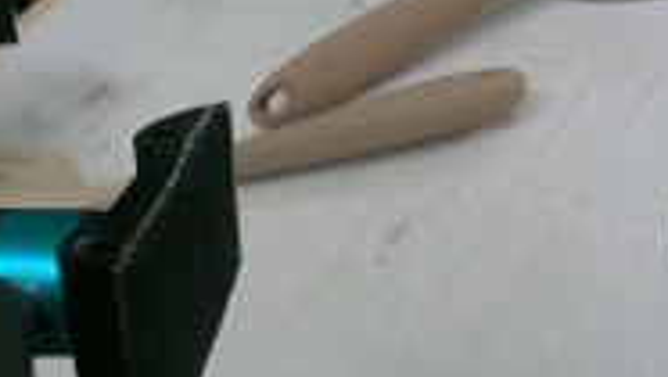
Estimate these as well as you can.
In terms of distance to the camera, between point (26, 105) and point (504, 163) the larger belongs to point (26, 105).
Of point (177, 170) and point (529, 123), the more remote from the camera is point (529, 123).
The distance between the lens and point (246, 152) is 28.5 centimetres.
